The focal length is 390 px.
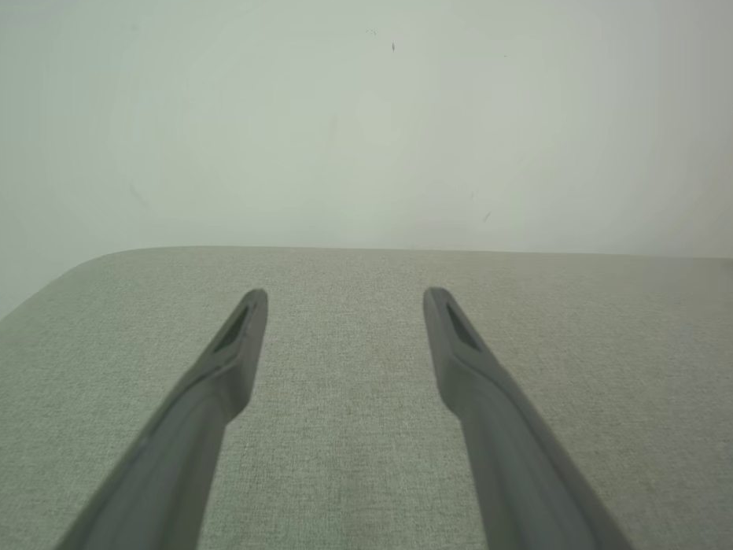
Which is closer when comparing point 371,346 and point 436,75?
point 371,346

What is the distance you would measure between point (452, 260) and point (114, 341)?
0.365 meters

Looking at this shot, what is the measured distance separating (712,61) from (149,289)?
88.2 centimetres

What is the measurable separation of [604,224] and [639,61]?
0.863 ft

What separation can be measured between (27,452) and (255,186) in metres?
0.496

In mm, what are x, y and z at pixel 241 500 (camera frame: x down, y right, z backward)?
(122, -67, -196)

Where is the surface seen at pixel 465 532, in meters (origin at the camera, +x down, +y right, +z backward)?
(0.133, 0.051, -0.192)

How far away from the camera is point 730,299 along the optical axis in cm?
43.6

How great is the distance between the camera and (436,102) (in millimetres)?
609

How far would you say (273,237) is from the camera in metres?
0.667

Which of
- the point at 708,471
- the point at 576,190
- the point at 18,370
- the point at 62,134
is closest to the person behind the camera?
the point at 708,471

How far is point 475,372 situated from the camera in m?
0.080

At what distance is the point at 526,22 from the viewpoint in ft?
1.897

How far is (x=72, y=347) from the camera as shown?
29.0 centimetres

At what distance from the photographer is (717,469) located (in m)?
0.232

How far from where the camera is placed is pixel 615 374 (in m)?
0.296

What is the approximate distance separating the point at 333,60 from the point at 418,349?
1.546 feet

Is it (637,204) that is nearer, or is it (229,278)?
(229,278)

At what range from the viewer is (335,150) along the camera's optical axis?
62.2cm

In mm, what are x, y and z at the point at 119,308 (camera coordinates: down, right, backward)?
(32, -234, -342)

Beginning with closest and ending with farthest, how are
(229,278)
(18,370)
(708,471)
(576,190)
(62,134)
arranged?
(708,471), (18,370), (229,278), (62,134), (576,190)

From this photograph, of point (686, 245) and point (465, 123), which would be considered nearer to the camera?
point (465, 123)

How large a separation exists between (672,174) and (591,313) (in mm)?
497
